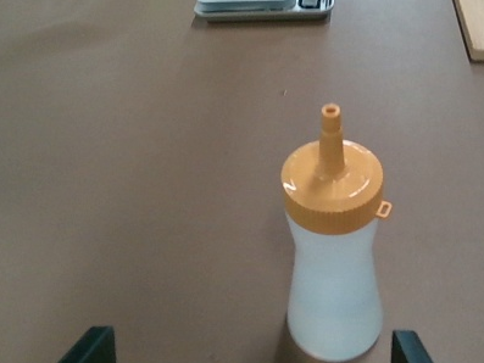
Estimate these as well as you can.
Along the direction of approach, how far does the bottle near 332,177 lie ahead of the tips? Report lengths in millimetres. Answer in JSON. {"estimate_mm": 81}
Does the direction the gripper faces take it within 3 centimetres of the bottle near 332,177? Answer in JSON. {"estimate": false}
